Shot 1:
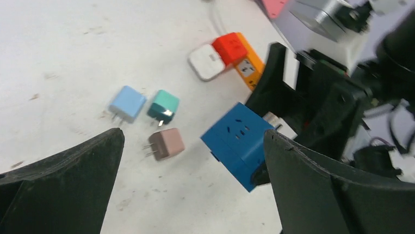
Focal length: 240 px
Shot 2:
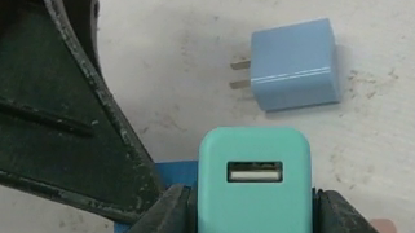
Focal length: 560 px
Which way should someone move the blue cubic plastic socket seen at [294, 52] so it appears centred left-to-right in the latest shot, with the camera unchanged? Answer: Left.
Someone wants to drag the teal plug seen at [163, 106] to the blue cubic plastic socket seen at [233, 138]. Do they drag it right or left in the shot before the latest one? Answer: Right.
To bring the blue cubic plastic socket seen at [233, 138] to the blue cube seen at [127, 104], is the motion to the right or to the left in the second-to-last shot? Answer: Left.
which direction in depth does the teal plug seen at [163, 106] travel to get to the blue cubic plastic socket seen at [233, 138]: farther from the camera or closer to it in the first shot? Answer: Closer.
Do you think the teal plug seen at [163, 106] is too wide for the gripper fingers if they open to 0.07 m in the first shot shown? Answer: No.
